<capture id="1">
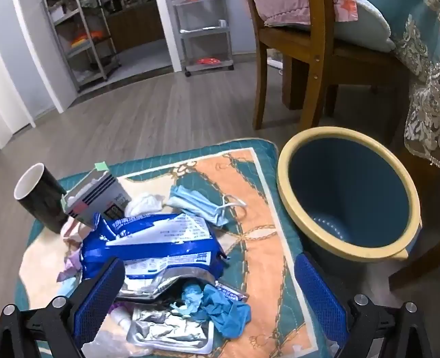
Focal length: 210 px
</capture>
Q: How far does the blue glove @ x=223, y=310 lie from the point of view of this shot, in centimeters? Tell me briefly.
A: Estimated at 17.4 centimeters.
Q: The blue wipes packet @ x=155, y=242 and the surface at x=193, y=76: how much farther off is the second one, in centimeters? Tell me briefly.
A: Depth difference is 113.2 centimeters.
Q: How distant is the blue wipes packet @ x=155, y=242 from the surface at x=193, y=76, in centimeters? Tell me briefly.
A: Straight line: 138.3 centimeters.
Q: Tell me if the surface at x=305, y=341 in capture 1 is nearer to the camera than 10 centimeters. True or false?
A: false
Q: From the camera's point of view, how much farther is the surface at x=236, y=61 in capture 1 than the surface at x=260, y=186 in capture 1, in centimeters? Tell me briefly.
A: 114.3 centimeters, approximately.
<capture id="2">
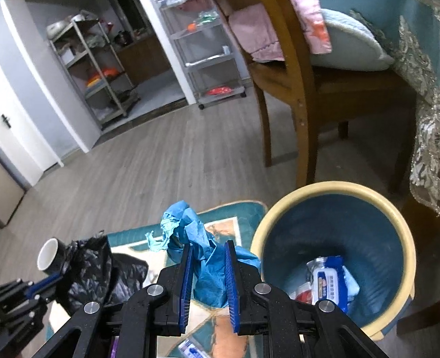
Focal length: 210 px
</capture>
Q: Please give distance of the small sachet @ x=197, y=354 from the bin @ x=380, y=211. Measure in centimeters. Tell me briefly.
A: It comes to 35.8 centimeters.
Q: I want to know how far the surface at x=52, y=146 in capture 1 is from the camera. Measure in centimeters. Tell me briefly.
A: Roughly 103.1 centimeters.
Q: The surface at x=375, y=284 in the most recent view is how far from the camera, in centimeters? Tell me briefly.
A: 27.8 centimeters.
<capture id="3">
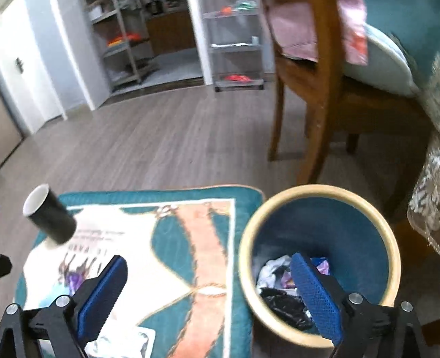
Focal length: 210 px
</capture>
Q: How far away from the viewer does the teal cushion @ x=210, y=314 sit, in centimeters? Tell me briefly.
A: Maybe 24.1 centimeters.
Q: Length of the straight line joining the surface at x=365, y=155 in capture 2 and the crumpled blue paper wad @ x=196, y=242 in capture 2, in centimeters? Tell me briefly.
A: Roughly 83.4 centimeters in a straight line.
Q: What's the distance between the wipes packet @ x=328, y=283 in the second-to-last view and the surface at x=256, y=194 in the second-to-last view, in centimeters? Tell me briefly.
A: About 40.0 centimeters, straight-line.
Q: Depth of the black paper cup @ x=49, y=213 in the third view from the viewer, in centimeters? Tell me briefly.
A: 30.8 centimeters.
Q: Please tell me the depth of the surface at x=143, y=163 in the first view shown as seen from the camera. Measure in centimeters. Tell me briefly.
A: I'd say 38.6 centimeters.
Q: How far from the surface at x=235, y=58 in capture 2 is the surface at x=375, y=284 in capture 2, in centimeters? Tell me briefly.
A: Roughly 147.6 centimeters.
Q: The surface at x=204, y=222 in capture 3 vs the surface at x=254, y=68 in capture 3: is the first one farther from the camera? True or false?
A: false
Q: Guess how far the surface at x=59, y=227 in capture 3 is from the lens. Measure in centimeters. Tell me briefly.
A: 33.1 centimeters or so.
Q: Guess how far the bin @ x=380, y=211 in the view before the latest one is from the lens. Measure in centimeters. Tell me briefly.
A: Close to 27.2 centimeters.
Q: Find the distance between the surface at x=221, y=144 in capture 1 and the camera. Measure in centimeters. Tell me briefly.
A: 39.7 centimeters from the camera.
